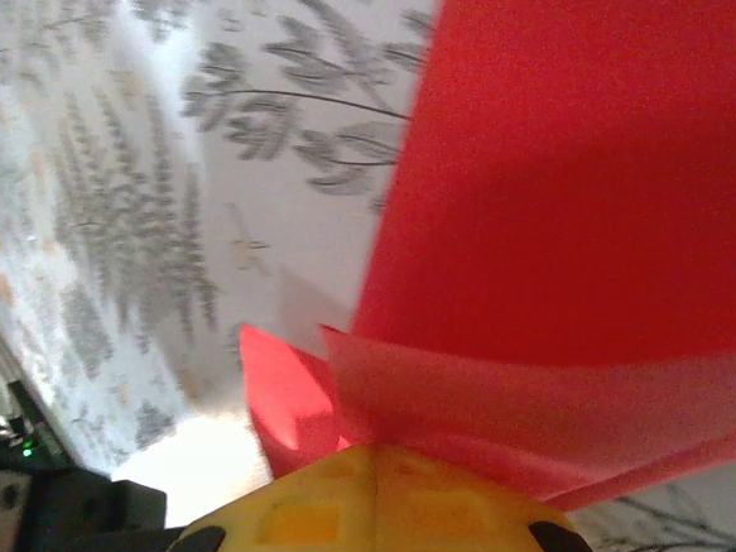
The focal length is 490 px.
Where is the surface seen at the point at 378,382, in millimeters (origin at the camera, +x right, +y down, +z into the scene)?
(2, 19, 86)

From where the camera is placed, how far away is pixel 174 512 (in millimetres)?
213

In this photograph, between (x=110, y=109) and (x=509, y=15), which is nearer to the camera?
(x=509, y=15)

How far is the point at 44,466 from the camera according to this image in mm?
141

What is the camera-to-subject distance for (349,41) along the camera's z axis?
3.50 inches

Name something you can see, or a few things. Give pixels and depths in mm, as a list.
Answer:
- paper (568, 207): 61 mm

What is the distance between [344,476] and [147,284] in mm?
131

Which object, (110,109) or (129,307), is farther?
(129,307)

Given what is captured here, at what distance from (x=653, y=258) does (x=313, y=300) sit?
2.86 inches

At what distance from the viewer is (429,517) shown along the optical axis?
7.0 cm

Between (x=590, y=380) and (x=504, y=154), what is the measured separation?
0.101ft

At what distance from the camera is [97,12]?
0.523ft

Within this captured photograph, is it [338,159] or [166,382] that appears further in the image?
[166,382]

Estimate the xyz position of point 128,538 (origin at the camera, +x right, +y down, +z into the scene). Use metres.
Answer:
(-0.055, 0.061, 0.112)

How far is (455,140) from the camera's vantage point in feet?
0.23

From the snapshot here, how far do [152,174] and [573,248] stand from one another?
13.7 cm

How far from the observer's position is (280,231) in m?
0.12

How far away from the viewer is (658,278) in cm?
5.6
